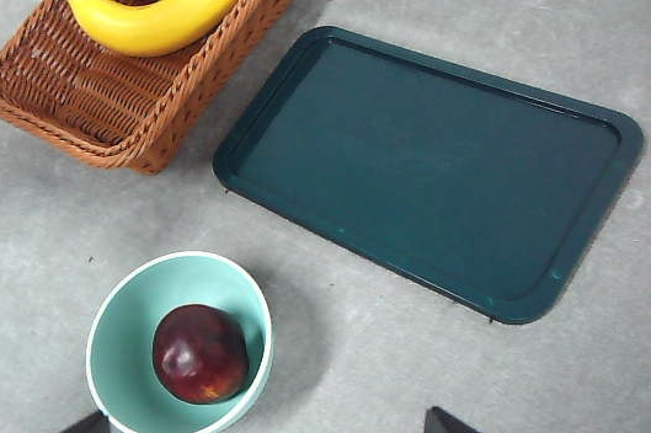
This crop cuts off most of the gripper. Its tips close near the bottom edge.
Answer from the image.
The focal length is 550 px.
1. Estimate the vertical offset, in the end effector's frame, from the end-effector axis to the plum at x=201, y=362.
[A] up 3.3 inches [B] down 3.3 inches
B
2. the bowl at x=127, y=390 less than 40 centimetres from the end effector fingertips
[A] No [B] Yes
B
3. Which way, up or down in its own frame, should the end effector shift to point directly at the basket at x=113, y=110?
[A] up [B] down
A
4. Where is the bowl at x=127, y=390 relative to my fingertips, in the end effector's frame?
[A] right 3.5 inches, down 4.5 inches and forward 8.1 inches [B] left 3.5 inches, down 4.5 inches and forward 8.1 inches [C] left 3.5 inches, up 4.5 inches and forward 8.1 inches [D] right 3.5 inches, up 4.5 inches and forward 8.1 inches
B
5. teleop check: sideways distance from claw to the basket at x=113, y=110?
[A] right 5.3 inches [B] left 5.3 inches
B
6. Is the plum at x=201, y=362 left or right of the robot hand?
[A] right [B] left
B
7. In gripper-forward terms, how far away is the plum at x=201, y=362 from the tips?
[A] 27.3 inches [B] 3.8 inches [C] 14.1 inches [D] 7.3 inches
D
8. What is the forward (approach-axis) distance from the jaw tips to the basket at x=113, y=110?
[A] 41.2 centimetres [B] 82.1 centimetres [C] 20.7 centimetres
A
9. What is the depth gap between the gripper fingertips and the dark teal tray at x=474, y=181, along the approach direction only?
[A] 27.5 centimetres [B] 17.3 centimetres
A
